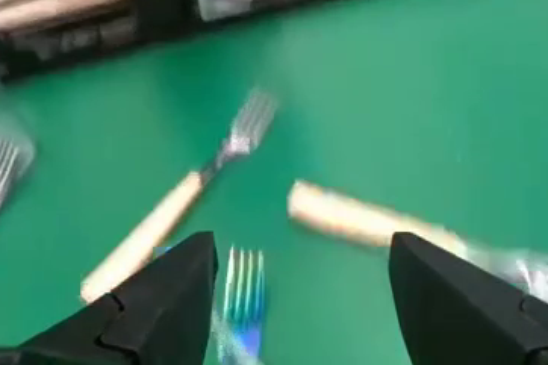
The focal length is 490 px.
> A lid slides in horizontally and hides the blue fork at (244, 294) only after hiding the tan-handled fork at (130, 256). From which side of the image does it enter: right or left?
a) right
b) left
b) left
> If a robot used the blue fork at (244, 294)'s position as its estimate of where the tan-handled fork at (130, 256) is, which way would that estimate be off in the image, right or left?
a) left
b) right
b) right
